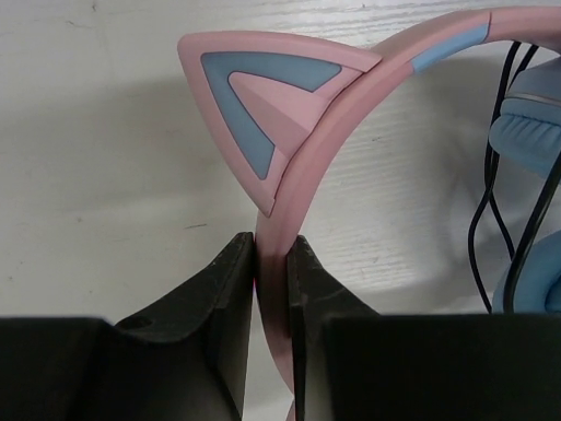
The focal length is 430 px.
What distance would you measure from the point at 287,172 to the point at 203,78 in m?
0.033

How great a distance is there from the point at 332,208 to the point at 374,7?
91mm

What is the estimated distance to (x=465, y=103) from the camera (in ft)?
0.638

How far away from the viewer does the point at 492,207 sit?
209 mm

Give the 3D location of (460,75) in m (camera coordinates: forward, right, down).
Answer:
(0.190, 0.083, -0.062)

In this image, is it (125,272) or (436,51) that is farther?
(125,272)

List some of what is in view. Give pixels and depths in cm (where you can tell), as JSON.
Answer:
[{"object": "pointed cat ear", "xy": [260, 104], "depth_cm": 11.1}, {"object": "blue ear cups", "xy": [535, 140], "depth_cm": 13.1}, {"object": "thin black cable", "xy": [529, 234]}, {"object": "headband", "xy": [380, 71], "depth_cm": 11.1}]

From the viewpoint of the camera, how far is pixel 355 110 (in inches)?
4.44

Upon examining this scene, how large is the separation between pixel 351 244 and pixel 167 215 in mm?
89

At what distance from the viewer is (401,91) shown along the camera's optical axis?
190mm

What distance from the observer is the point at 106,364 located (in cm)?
3.9

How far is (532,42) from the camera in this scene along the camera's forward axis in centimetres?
11.8

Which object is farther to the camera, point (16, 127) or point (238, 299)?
point (16, 127)

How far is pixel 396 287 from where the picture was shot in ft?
0.726

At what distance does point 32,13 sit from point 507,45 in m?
0.203

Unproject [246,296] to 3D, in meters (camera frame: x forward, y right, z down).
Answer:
(0.111, -0.009, 0.022)

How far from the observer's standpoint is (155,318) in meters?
0.077

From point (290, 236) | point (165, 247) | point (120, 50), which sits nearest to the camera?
point (290, 236)
